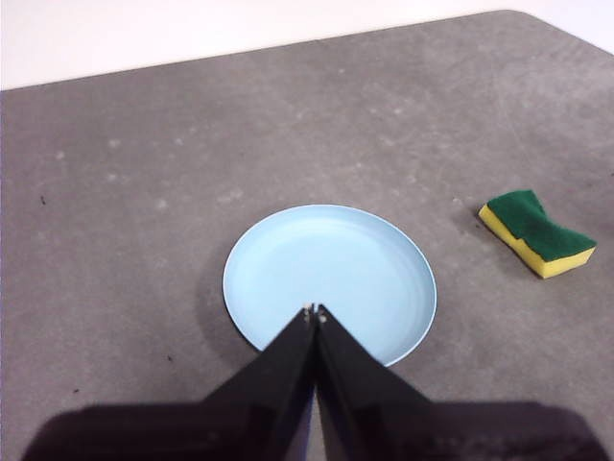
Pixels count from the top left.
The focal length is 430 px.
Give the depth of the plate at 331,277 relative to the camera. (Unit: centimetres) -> Around 44.3 centimetres
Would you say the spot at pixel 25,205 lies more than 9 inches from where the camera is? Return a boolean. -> True
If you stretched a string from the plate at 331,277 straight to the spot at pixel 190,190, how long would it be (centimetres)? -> Around 21.2 centimetres
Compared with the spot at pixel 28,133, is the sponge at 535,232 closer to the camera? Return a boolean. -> True
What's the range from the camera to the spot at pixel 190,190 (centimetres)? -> Around 53.0 centimetres
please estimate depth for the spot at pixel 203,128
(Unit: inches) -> Around 24.6 inches
